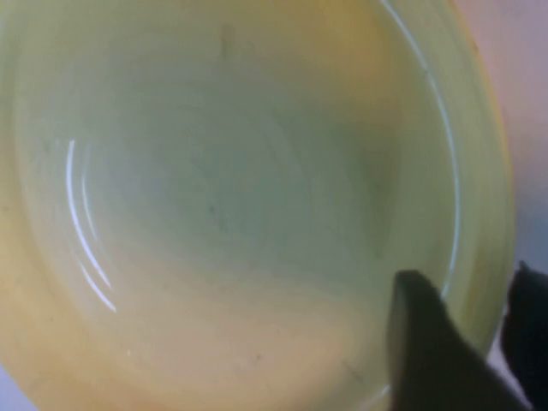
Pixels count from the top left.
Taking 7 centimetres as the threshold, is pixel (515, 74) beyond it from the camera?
Yes
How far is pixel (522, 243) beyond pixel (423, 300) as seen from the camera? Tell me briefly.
Seen from the camera, pixel (522, 243) lies further off than pixel (423, 300) by about 3.2 centimetres.
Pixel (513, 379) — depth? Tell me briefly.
The z-distance from the camera to pixel (513, 379) is 11.5 centimetres.
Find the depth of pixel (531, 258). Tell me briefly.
From the lens, pixel (531, 258) is about 13.0 centimetres away.
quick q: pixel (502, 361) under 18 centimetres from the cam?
Yes
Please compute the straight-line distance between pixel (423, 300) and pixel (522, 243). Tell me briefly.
distance from pixel (423, 300) to pixel (522, 243) is roughly 4.8 centimetres
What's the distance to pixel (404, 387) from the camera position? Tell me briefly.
Pixel (404, 387) lies at roughly 7.1 centimetres from the camera.
